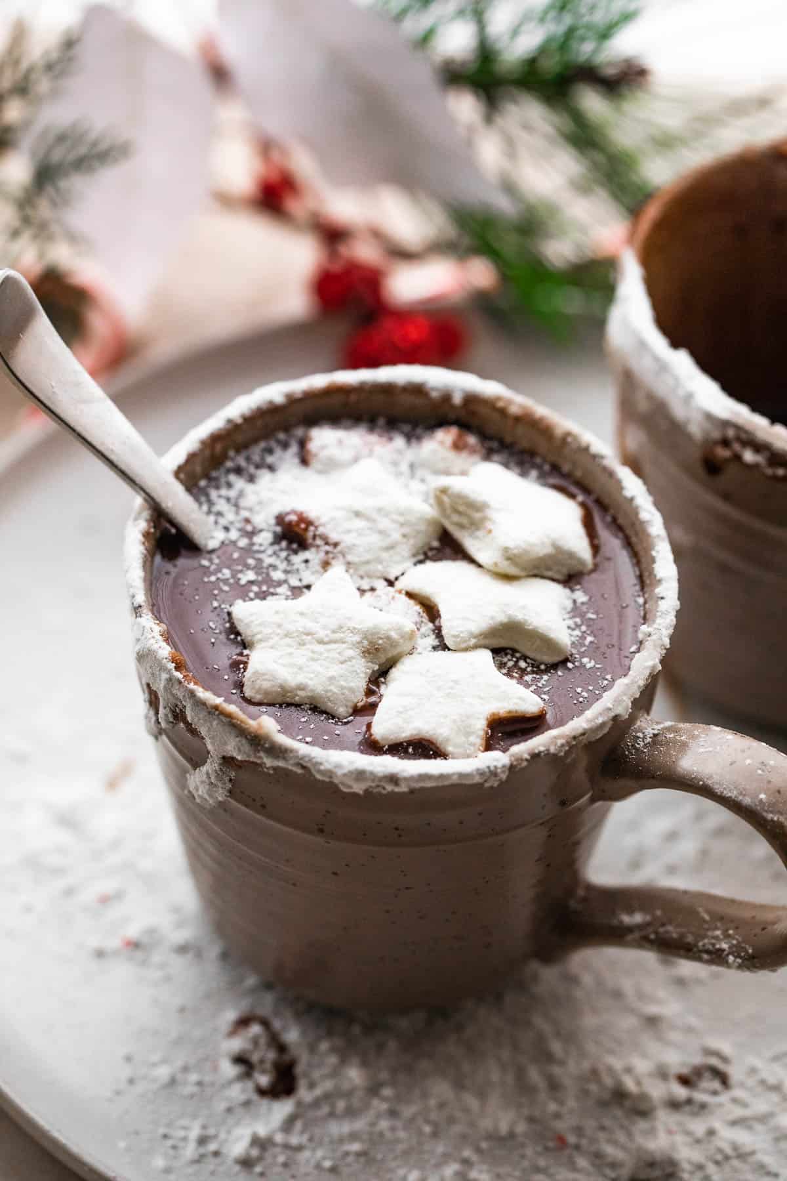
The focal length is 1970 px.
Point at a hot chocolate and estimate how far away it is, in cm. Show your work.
Location: (400, 584)
Edges: (152, 569), (641, 598)
Size in pixels = √((641 − 152)² + (598 − 569)²) = 490 px
Real size ≈ 8.1 cm
Distance from the camera = focal length × real size / size in pixels = 1970 × 8.1 / 490 = 32.6 cm
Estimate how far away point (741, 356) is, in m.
0.42
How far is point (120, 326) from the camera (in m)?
0.47
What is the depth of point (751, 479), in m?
0.34
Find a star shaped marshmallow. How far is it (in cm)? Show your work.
Location: (317, 646)
Edges: (249, 653), (414, 634)
Size in pixels = √((414 − 249)² + (653 − 634)²) = 166 px
Real size ≈ 2.6 cm
Distance from the camera = focal length × real size / size in pixels = 1970 × 2.6 / 166 = 30.9 cm
